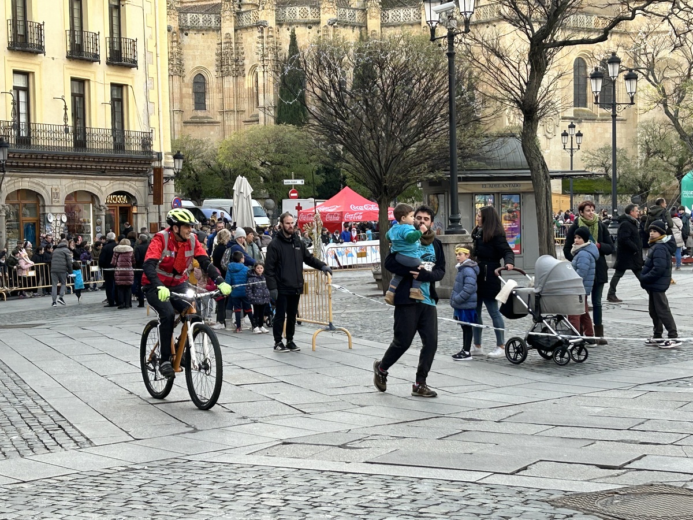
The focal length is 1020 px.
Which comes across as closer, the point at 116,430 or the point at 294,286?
the point at 116,430

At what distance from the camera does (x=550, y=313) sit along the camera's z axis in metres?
11.4

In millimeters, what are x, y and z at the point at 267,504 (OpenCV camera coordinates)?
(-439, 1362, 5672)

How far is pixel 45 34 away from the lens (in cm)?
3653

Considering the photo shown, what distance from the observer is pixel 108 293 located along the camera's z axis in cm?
2216

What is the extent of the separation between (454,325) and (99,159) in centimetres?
2549

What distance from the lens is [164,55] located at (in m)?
41.9

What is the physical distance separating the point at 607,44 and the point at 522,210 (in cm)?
4959

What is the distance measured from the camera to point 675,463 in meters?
6.48

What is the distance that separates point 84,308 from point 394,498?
17.7m

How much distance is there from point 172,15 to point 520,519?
73.4 meters

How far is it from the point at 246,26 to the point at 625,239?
210ft

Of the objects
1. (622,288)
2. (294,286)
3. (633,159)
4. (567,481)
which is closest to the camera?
(567,481)

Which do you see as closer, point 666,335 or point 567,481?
point 567,481

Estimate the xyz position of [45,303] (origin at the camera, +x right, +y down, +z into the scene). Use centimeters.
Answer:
(-711, 103, 2405)

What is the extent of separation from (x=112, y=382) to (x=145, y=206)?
30695 mm

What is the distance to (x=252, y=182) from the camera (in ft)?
198

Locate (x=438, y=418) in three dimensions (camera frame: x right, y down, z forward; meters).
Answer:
(0.76, 1.30, 8.36)

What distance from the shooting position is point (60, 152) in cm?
3656

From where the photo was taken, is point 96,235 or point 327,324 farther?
point 96,235

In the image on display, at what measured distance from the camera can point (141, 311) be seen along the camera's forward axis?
2053 centimetres

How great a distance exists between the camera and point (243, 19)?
7656 cm

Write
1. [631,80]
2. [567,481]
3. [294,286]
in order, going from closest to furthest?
[567,481], [294,286], [631,80]
